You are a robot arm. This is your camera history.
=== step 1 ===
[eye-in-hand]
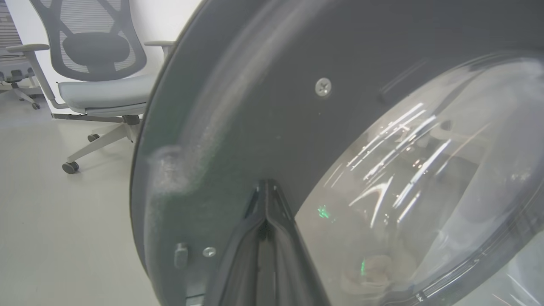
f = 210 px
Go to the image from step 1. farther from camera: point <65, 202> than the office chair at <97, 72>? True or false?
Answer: False.
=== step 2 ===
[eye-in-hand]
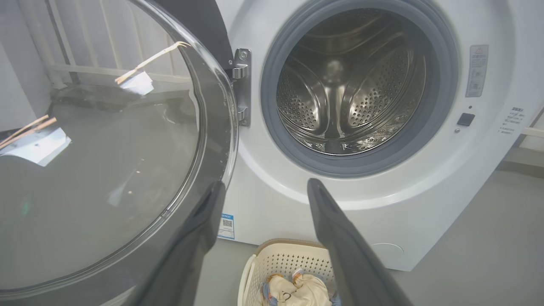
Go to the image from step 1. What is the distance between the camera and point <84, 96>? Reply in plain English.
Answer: The z-distance from the camera to point <84, 96> is 82.6 cm.
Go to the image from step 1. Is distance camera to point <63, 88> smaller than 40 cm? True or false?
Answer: False.
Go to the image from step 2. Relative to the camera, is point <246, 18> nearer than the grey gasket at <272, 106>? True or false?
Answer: True.
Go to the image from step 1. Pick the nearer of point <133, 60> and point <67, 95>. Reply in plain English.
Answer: When point <133, 60> and point <67, 95> are compared by distance to the camera, the closer is point <67, 95>.
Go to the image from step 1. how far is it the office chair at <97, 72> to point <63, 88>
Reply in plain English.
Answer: Measured in 3D, the distance from the office chair at <97, 72> to point <63, 88> is 35.6 cm.
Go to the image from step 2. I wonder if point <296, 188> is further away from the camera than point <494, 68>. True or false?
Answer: True.
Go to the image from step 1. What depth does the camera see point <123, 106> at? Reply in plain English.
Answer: Seen from the camera, point <123, 106> lies at a depth of 92.3 cm.
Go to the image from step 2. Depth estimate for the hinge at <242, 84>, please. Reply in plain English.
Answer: Measured from the camera, the hinge at <242, 84> is 35.3 cm away.
